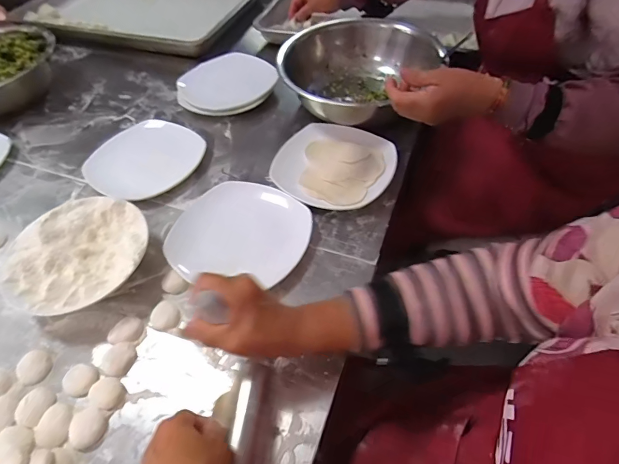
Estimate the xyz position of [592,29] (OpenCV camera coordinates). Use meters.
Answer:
(0.339, -0.244, 0.472)

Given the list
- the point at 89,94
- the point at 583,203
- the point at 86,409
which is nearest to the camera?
the point at 86,409

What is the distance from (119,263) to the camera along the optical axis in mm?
458

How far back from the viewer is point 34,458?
34.9 centimetres

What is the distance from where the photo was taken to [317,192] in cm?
56.9

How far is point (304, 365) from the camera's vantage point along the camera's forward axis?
42.0cm

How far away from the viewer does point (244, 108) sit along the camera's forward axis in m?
0.730

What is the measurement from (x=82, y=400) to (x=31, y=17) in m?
1.117

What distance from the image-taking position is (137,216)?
0.500 metres

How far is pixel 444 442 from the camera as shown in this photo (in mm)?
371

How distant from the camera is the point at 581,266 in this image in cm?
29.3

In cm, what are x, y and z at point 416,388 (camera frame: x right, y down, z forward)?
(12.5, 18.5, 45.4)

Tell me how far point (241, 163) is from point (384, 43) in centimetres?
38.5

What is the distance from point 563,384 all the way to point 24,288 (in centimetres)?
53.9

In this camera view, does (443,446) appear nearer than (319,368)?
Yes

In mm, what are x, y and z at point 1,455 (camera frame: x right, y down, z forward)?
(-301, 218, 359)

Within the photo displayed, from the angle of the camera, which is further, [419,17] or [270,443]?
[419,17]

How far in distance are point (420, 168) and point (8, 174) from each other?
720 millimetres

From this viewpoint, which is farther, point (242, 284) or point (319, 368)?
point (319, 368)

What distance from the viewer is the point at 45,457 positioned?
347 millimetres

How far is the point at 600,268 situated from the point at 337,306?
218 mm

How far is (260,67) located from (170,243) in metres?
0.474

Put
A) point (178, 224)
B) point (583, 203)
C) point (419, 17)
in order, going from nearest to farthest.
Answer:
point (178, 224), point (583, 203), point (419, 17)
